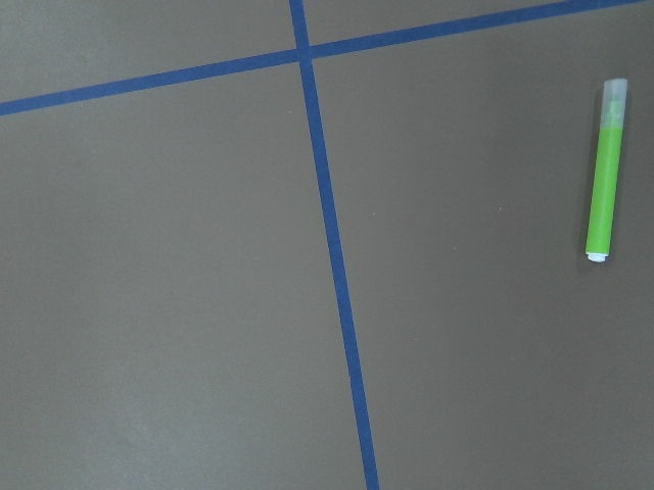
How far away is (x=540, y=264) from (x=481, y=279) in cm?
4.6

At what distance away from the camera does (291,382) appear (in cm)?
38.3

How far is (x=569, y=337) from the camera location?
370 millimetres

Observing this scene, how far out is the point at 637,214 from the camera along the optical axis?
0.362 meters

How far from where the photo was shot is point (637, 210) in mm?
362

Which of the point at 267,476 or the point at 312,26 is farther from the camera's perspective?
the point at 267,476

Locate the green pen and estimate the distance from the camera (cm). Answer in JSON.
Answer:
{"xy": [607, 183], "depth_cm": 34.9}

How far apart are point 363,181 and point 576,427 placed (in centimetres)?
25.7

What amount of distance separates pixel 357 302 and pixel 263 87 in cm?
18.4

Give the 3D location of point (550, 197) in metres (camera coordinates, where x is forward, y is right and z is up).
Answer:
(0.364, 0.171, 0.038)

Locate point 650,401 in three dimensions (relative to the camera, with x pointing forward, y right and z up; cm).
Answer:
(37.0, 25.3, -12.1)

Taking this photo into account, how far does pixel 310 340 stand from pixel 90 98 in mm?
260

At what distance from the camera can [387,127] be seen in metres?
0.367

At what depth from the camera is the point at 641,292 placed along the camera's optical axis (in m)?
0.365

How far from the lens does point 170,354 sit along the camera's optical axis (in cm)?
38.6

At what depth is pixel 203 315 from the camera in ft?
1.257
